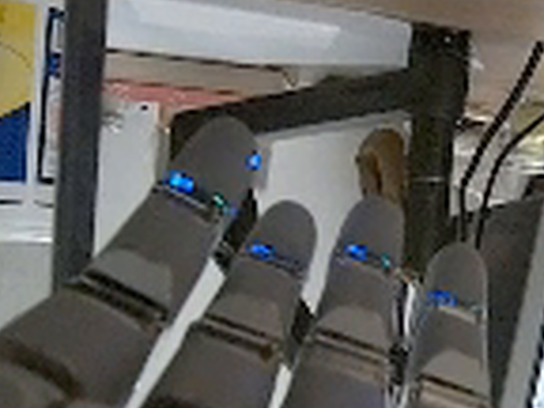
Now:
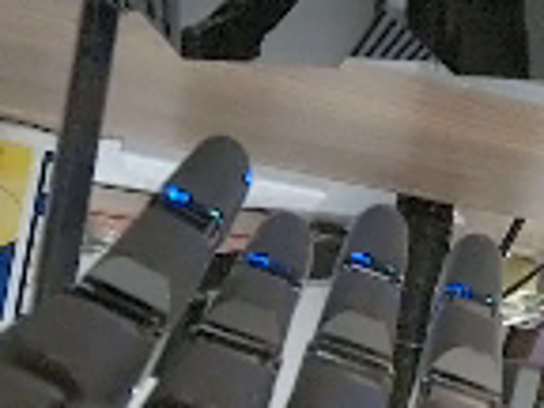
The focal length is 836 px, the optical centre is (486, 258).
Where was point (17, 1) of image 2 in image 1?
out of view
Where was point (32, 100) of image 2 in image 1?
out of view
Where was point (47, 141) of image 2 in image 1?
out of view
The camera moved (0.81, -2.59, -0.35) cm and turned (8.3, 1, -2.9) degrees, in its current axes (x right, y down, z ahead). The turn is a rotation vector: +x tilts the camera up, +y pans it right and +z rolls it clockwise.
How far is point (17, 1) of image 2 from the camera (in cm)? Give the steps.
Same point in image 1: out of view, so can't triangulate
Depth ≈ 31.7 cm
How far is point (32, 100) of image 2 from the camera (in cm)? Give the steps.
Same point in image 1: out of view, so can't triangulate
Depth ≈ 46.4 cm
